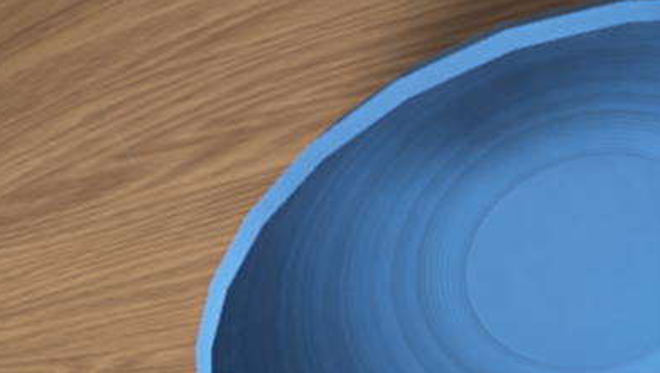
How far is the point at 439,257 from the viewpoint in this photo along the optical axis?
7.08 inches

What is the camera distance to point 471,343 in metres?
0.194

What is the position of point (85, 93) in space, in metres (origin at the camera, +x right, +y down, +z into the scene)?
(-0.073, -0.027, 0.181)

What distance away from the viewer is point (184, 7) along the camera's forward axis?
16.3 cm

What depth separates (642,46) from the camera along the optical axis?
4.70 inches

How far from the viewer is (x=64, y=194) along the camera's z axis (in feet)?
0.659

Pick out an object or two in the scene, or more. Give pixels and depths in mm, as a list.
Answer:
- bowl (608, 296): 179 mm

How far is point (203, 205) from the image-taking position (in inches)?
7.59

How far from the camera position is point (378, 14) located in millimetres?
155

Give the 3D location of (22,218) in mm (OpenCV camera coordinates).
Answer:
(-108, 10, 210)

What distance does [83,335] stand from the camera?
0.233 meters
